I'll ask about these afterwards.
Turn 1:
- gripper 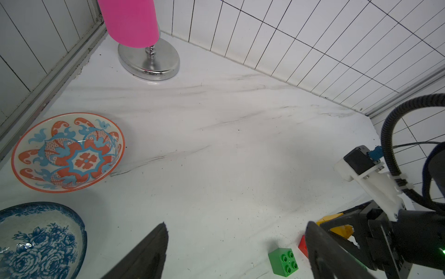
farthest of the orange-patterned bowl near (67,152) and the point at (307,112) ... the point at (307,112)
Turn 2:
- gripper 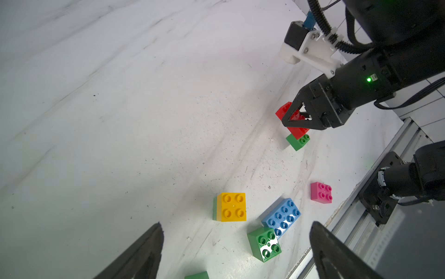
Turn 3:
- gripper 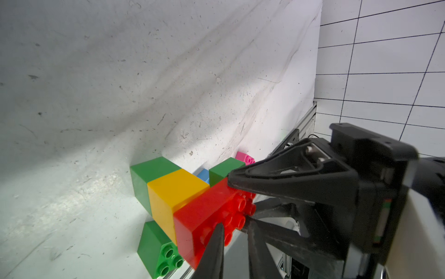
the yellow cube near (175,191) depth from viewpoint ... 11.8 cm
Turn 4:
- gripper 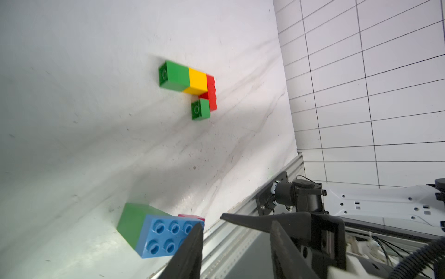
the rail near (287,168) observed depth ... 59.9 cm
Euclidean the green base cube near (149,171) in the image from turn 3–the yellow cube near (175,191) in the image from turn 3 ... 4.0 cm
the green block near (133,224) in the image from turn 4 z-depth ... 17.9 cm
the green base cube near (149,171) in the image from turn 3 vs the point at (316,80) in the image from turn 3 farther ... the point at (316,80) in the image from turn 3
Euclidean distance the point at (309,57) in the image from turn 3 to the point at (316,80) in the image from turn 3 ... 13.0 cm
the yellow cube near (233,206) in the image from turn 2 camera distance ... 19.1 cm
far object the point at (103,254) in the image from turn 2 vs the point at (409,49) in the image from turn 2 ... the point at (103,254) in the image from turn 2
